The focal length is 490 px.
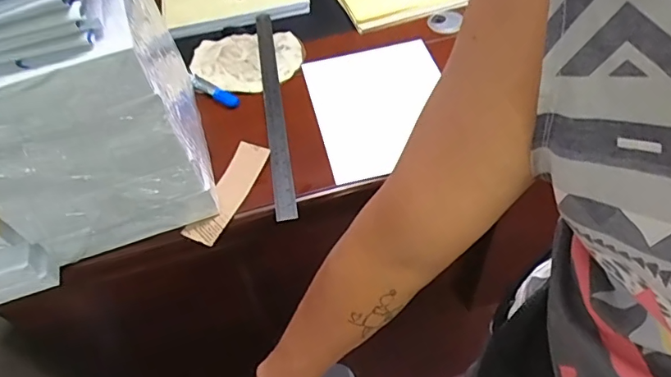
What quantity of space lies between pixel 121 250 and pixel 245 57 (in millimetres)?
386

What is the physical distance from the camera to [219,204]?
64.2cm

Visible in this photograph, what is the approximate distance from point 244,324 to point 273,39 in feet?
2.308

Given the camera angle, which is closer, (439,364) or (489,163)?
(489,163)

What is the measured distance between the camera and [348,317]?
39.3cm

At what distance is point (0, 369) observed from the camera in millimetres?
829

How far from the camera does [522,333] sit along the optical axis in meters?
0.415

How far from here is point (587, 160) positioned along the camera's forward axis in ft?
0.694

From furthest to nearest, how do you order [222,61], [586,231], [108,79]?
[222,61]
[108,79]
[586,231]

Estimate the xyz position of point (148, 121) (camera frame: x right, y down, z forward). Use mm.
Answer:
(-193, -69, 501)

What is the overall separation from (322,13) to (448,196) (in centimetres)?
93.4

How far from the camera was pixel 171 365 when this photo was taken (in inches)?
44.70

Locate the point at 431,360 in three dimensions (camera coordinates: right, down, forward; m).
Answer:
(0.229, 0.408, 1.160)

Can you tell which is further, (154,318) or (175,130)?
(154,318)

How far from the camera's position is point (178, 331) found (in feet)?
3.599

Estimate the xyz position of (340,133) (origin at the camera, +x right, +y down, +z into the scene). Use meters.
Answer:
(0.010, -0.104, 0.920)

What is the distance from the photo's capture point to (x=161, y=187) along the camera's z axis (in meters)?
0.574

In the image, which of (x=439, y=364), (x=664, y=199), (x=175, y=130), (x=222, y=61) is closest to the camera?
(x=664, y=199)

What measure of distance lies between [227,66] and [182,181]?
306mm

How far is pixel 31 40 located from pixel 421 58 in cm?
60.7

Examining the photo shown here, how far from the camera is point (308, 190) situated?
0.672m

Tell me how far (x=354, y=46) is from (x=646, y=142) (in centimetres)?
71.8

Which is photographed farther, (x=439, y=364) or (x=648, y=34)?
(x=439, y=364)
